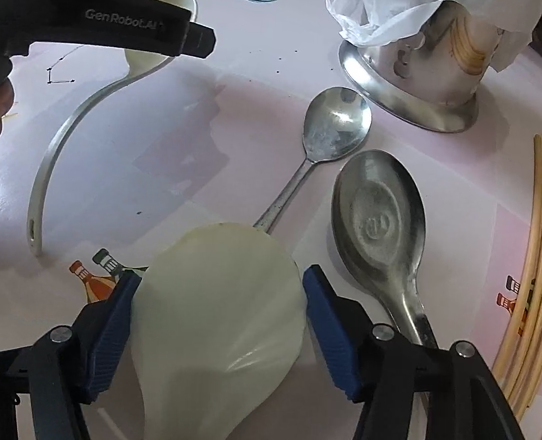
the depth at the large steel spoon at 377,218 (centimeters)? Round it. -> The camera is 12 centimeters from the large steel spoon at 377,218.
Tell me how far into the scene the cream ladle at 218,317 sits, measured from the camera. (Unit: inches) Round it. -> 4 inches from the camera.
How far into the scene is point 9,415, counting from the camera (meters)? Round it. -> 0.04 meters or so.
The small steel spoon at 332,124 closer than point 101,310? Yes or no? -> no
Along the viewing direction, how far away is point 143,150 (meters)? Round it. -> 0.16 meters or so.
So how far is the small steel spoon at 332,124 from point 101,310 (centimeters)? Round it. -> Roughly 14 centimeters.
